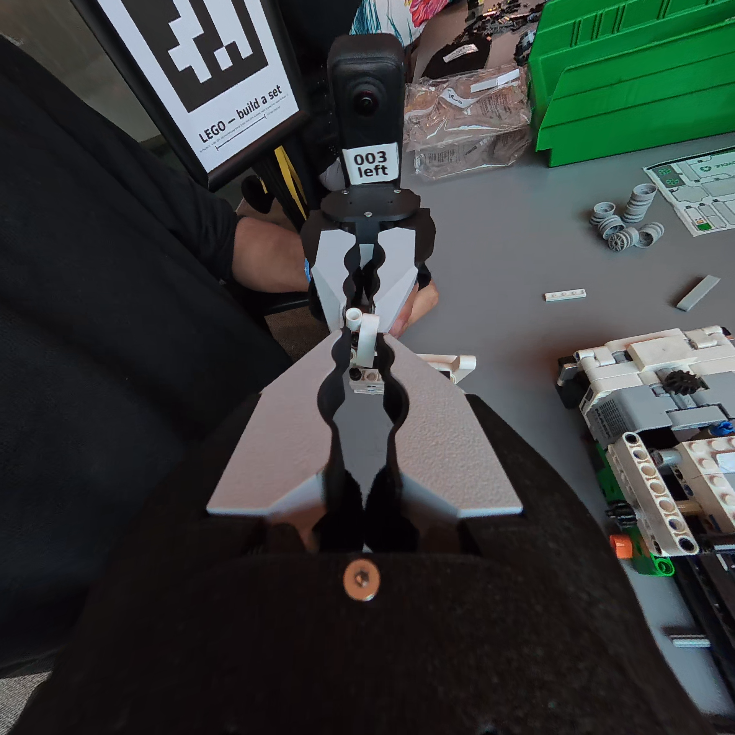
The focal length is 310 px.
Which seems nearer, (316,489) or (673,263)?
(316,489)

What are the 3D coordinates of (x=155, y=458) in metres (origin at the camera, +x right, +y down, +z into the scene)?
(-0.183, 0.078, 0.266)

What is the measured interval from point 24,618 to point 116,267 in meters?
0.262

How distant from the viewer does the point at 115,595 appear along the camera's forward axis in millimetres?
51

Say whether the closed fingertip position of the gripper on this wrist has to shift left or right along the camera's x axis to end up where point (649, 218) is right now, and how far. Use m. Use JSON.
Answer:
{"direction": "right", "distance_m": 0.278}

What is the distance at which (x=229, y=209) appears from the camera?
42.2 cm

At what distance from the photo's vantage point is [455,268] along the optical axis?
0.349 m

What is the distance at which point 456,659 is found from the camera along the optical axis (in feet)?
0.136

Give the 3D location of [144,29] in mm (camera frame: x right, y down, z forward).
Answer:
(-262, -396, 362)

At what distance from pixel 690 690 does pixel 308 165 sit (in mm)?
1237

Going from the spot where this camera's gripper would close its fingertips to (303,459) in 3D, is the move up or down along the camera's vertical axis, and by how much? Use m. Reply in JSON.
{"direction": "down", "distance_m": 0.037}

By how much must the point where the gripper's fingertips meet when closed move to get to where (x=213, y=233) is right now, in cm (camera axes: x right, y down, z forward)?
(-19.7, -15.8, 24.5)

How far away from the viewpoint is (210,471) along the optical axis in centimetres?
7.2

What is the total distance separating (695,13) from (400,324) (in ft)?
1.900

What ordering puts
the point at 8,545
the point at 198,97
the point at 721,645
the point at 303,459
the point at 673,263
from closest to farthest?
the point at 303,459, the point at 721,645, the point at 8,545, the point at 673,263, the point at 198,97

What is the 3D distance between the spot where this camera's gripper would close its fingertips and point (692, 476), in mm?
176

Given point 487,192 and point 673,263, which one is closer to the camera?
point 673,263

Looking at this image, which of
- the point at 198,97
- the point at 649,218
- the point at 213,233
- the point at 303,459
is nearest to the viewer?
the point at 303,459

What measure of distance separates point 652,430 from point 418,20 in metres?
0.893

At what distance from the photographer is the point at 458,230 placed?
379 millimetres

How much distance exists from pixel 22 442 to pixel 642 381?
1.245ft

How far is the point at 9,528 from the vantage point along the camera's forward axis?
195 mm

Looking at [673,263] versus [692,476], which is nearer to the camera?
[692,476]

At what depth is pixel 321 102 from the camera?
0.834 metres

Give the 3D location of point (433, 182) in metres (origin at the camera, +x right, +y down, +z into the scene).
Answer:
(0.096, -0.269, 0.447)

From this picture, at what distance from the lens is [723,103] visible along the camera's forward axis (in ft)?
0.999

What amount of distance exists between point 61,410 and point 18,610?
134 mm
